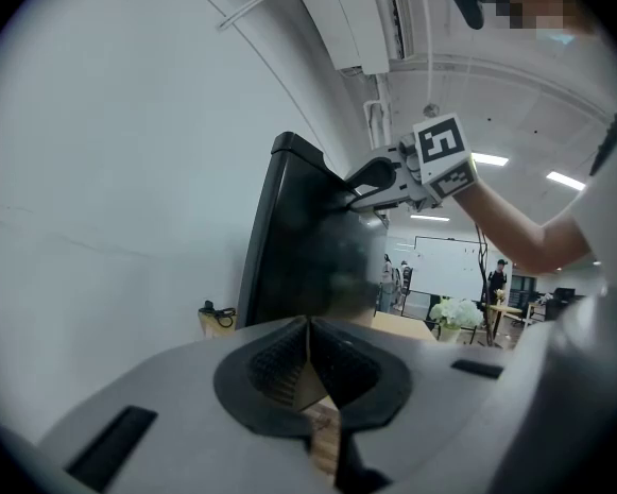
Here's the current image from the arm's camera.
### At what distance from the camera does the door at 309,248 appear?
approximately 19.9 centimeters

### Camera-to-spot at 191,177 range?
approximately 50.7 centimeters

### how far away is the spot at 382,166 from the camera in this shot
approximately 23.0 centimeters

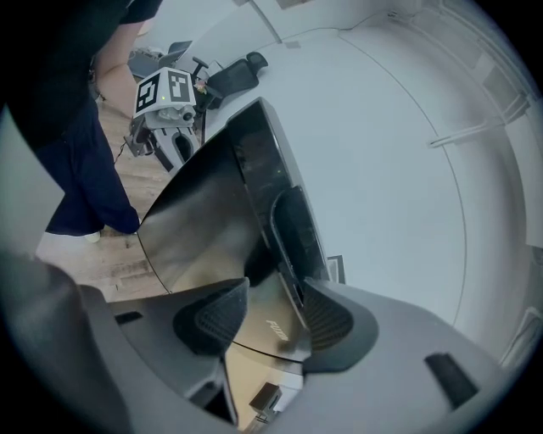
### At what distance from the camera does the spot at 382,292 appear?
approximately 60.9 centimeters

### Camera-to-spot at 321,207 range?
approximately 80.1 centimeters

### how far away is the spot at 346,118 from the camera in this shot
approximately 69.8 centimeters

